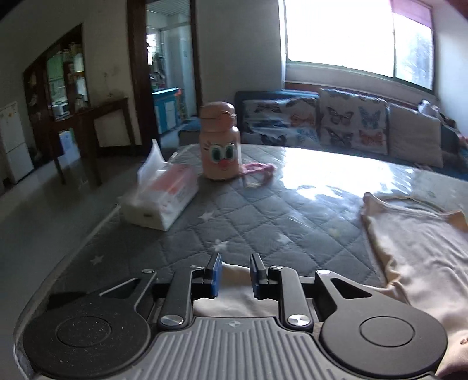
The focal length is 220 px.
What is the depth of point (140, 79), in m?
2.022
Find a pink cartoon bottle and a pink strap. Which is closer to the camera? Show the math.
Pink cartoon bottle: pixel (219, 140), depth ≈ 39.1 cm
Pink strap: pixel (257, 169), depth ≈ 44.6 cm
Depths: 39.1 < 44.6
Answer: pink cartoon bottle
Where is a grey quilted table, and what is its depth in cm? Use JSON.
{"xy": [249, 216], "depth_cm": 34.2}
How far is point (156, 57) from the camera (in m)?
3.030
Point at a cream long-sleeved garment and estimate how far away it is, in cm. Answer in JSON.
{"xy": [415, 242], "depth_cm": 26.1}
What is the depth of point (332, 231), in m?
0.304
